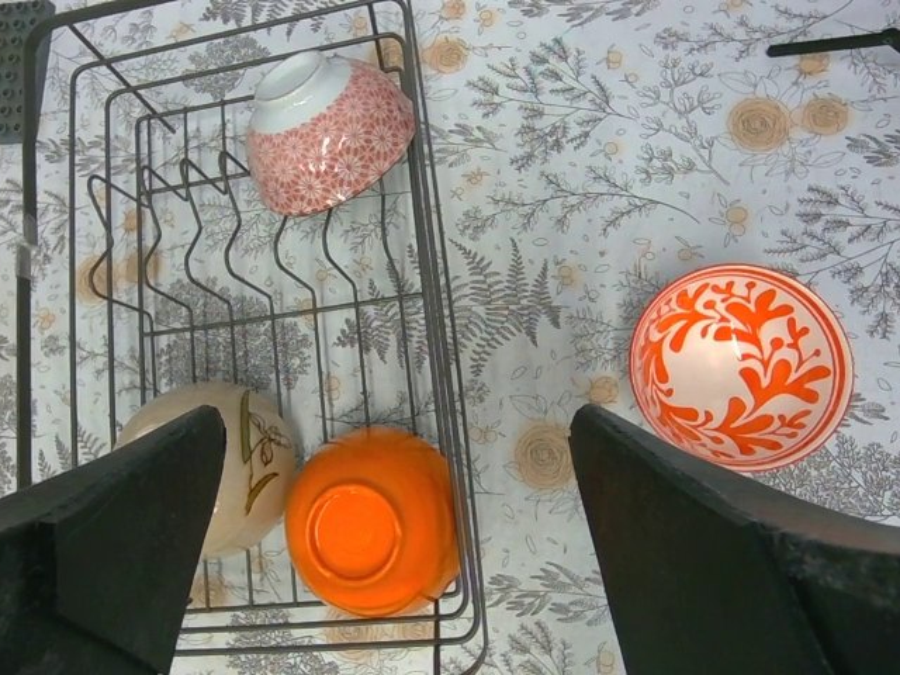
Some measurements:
object width the orange bowl at (370, 526) ... 0.096 meters
object width the pink bowl at (333, 113) ... 0.100 meters
the orange bowl at (370, 526) distance to camera ... 0.332 meters
measured distance the red-and-white bowl at (738, 348) to the pink bowl at (333, 113) ... 0.281 meters
camera range to the red-and-white bowl at (738, 348) ... 0.372 meters
